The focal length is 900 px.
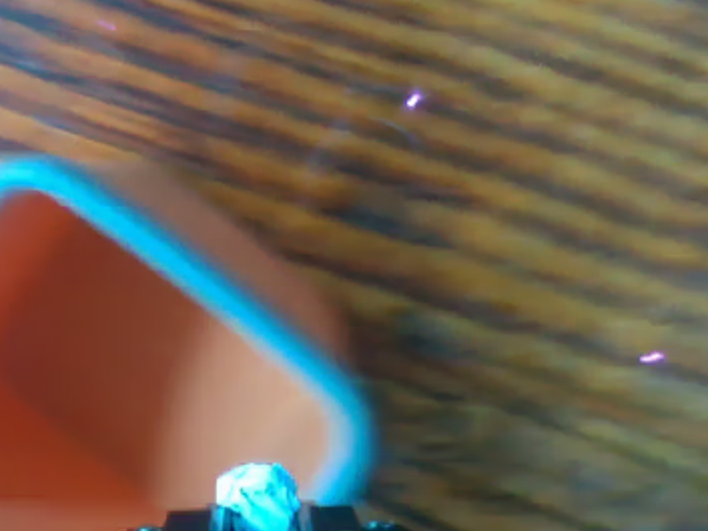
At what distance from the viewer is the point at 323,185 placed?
16.16 inches

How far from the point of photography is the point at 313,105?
40.7 centimetres

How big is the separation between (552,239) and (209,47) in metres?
0.175

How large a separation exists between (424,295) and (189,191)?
0.118 meters

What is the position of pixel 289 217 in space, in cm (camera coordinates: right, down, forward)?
(-2.9, -2.2, 41.3)

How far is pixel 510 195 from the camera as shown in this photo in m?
0.405

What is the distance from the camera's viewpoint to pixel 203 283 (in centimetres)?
28.6

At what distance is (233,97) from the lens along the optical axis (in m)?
0.409

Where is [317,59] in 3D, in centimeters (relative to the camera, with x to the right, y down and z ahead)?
(-1.6, -9.2, 40.5)

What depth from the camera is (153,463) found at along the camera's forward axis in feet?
1.396

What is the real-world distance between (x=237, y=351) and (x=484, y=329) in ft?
0.370

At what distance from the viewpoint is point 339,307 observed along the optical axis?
0.415 m

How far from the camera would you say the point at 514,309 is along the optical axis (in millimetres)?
411

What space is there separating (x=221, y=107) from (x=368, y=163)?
0.235 ft

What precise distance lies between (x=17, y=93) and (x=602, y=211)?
0.271m

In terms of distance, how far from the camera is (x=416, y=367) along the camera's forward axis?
0.416 metres

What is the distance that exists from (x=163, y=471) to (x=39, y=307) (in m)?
0.098

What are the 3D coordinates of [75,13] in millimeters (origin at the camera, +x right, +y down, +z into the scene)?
(-128, -116, 409)
